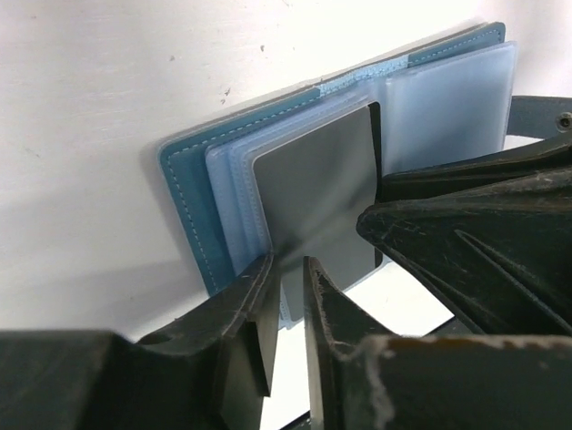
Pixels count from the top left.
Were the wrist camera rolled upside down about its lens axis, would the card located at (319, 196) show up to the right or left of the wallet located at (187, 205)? left
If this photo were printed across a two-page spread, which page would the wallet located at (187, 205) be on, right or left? left
